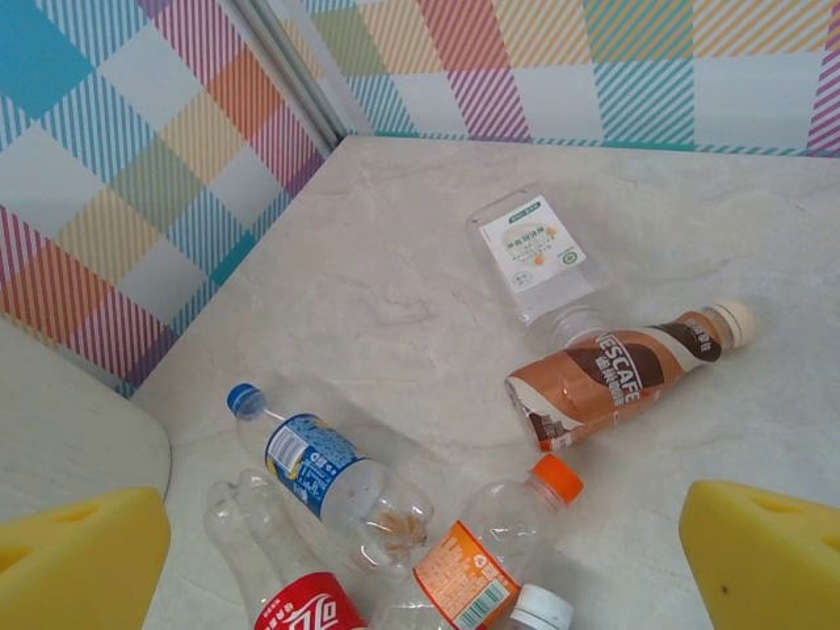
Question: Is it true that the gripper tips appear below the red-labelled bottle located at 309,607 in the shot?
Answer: no

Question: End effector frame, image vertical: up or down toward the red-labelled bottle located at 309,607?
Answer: down

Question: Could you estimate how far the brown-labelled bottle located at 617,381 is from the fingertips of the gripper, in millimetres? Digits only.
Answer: 259

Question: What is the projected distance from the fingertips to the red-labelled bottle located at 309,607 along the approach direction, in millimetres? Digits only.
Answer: 135

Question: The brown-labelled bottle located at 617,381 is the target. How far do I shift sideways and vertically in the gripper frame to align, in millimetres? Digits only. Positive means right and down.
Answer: 124, 104

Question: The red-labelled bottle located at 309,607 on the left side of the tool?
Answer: yes

